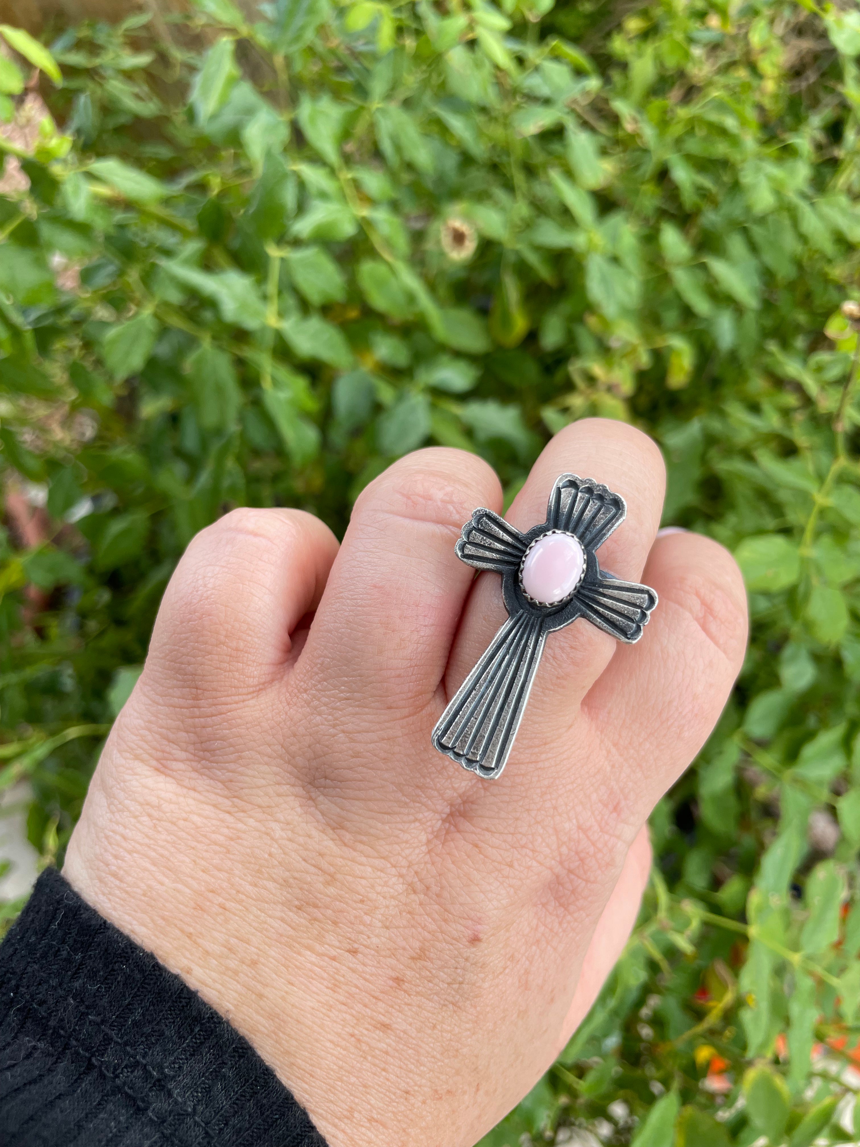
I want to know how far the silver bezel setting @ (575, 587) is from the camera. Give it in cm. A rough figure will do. About 13 centimeters.
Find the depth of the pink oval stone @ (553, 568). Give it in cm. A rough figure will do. About 12 centimeters.
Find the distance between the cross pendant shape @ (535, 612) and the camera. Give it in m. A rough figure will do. About 0.13 meters.
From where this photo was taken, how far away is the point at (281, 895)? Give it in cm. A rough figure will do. About 14 centimeters.
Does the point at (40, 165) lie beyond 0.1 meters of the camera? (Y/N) Y.
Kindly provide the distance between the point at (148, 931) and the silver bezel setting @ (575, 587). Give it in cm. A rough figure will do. About 8 centimeters.
